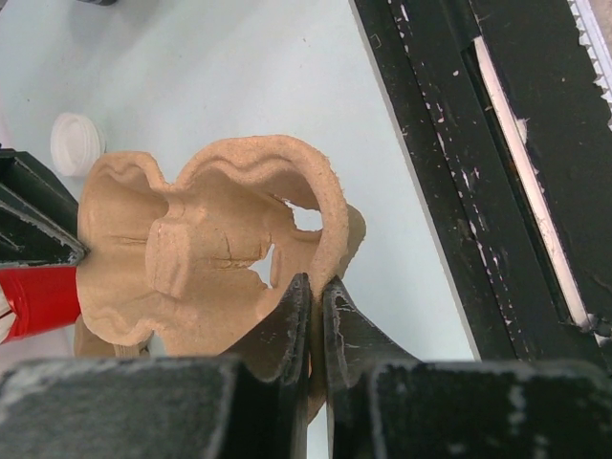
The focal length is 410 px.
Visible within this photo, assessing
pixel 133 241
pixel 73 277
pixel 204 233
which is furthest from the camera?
pixel 73 277

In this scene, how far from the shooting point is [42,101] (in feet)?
2.324

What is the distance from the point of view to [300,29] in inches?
16.20

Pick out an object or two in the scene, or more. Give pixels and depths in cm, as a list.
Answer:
- takeout coffee (76, 142): 61.5 cm

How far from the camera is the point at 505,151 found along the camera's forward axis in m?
0.321

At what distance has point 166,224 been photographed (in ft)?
0.624

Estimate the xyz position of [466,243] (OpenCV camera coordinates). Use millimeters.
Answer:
(137, 12, 346)

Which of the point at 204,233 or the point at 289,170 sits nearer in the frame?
the point at 289,170

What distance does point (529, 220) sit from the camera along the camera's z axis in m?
0.316

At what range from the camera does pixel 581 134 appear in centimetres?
28.5

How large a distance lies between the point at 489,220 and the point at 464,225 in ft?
0.070

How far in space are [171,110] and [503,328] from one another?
454mm

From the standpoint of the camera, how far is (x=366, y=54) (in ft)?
1.235

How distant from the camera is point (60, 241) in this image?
0.793 feet

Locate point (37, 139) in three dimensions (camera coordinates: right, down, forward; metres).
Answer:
(-0.469, -0.158, 0.734)

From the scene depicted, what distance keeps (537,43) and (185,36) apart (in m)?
0.389

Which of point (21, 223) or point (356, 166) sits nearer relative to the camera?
point (21, 223)

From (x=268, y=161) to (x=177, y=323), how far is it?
0.091m
